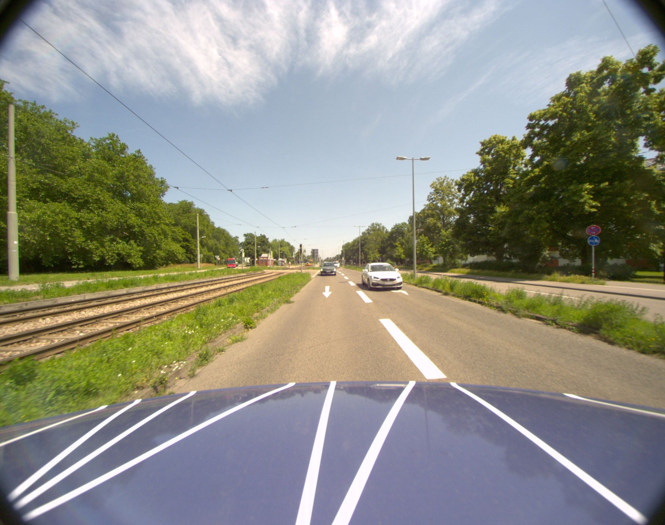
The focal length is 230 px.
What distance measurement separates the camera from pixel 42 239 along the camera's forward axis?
24803 mm

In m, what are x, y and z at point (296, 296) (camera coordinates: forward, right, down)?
(11.81, -1.90, 1.60)

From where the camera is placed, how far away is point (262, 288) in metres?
10.7

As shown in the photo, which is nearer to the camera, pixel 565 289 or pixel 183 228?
pixel 565 289

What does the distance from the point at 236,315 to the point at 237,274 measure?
2298 cm

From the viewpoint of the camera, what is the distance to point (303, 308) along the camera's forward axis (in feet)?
28.7

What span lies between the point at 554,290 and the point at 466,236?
65.5 ft

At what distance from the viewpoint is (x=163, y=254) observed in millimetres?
43442

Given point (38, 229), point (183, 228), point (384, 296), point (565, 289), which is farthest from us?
point (183, 228)

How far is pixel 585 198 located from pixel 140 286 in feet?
95.2

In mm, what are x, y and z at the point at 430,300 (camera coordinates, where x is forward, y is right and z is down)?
(9990, 4117, 1491)

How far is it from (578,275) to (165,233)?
64.3 meters

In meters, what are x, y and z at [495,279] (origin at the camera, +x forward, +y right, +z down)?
(20.56, 14.21, 1.27)

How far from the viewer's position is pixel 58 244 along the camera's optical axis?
27618 millimetres

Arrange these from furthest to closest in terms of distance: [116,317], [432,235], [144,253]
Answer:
[432,235] > [144,253] > [116,317]

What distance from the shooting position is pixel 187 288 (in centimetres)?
1495

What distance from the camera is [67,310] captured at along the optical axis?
317 inches

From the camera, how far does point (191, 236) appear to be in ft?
235

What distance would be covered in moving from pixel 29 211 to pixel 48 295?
83.6ft

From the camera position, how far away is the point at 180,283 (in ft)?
51.8

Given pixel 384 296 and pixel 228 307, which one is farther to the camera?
pixel 384 296

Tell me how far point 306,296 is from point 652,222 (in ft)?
85.4
